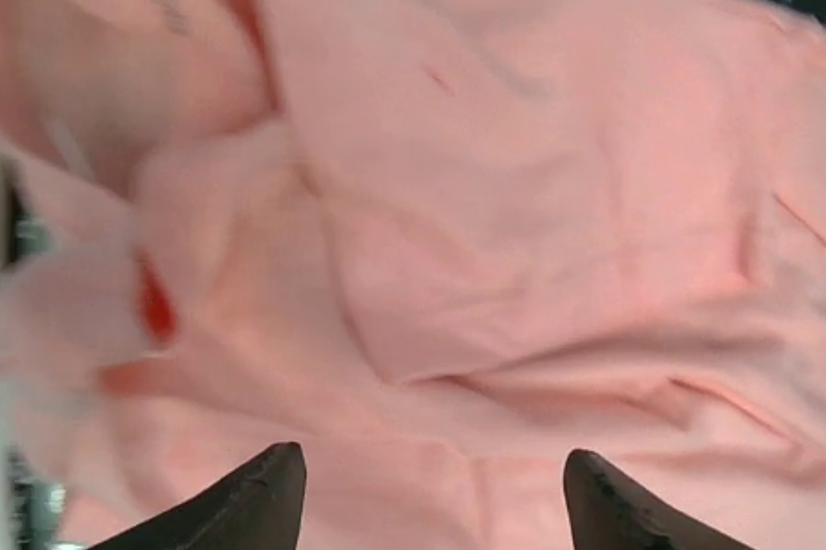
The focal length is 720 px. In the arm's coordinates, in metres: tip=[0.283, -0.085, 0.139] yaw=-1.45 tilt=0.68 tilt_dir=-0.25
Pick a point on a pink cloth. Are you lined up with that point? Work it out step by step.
Pink cloth: at (446, 208)
Spot straight below the gripper: (340, 344)
Error right in the picture ≈ 0.039 m
Error up in the picture ≈ 0.051 m
Picture right, in the arm's axes = (cos(yaw), sin(yaw)) = (cos(-1.45), sin(-1.45)) = (0.121, -0.993)
Picture up, in the arm's axes = (-sin(yaw), cos(yaw)) = (0.993, 0.121)
Move = error right * picture right + error up * picture up = 0.039 * (0.121, -0.993) + 0.051 * (0.993, 0.121) = (0.055, -0.033) m
Goal = tip + move = (0.283, -0.085) + (0.055, -0.033) = (0.338, -0.118) m
Distance to move = sqrt(0.055^2 + (-0.033)^2) = 0.064 m
Lined up (within 0.02 m)? 0.064 >= 0.02, so no
